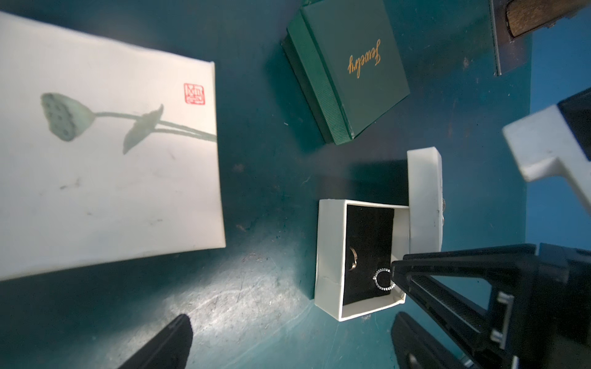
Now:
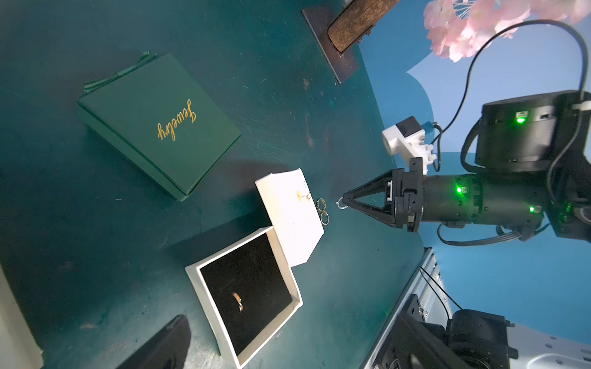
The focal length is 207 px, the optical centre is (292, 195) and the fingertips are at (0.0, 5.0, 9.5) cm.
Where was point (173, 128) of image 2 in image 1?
[360, 65]
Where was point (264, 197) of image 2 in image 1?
[410, 171]
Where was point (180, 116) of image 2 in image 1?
[368, 54]
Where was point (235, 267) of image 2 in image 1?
[361, 225]
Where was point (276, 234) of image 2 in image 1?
[410, 217]
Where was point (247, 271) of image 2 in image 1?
[367, 236]
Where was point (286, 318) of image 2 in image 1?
[383, 306]
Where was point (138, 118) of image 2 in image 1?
[341, 41]
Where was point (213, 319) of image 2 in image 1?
[330, 261]
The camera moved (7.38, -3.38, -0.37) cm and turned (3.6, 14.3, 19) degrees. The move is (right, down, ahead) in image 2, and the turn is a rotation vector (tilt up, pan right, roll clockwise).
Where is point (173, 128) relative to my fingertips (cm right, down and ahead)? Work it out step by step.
Match in image 1: (360, 65)
Lens distortion: small
Corrected for the turn = (360, 65) rotated by (-3.6, -14.3, -19) degrees = (265, 79)
Parallax in x = 265 − 173 = 92 px
Pixels from centre = 265 − 292 = -27 px
Depth = (focal length × move right − pixels from centre × move ahead) / parallax = (207 × 7.38 − (-27) × (-0.37)) / 92 = (1527.66 − 9.99) / 92 = 1517.67 / 92 = 16.5 cm
Right of the camera ≈ -9.5 cm
Down from the camera ≈ -5.0 cm
Offset = (right, down, depth) − fingertips = (-9.5, -5.0, 16.5) − (0.0, 5.0, 9.5) = (-9.5, -10.0, 7.0) cm
Between the fingers? no
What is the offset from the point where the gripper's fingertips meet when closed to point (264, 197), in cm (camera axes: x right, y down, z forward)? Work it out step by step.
Match in image 1: (410, 171)
Lens distortion: small
Corrected for the turn = (410, 171) rotated by (-3.6, -14.3, -19) degrees = (339, 160)
Parallax in x = 339 − 264 = 75 px
Pixels from centre = 339 − 292 = 47 px
Depth = (focal length × move right − pixels from centre × move ahead) / parallax = (207 × 7.38 − 47 × (-0.37)) / 75 = (1527.66 − (-17.39)) / 75 = 1545.05 / 75 = 20.6 cm
Right of the camera = (x − centre x) × depth / focal length = (264 − 292) × 20.6 / 207 = -2.8 cm
Down from the camera = (y − centre y) × depth / focal length = (197 − 195) × 20.6 / 207 = 0.2 cm
Offset = (right, down, depth) − fingertips = (-2.8, 0.2, 20.6) − (0.0, 5.0, 9.5) = (-2.8, -4.8, 11.1) cm
Between the fingers? no
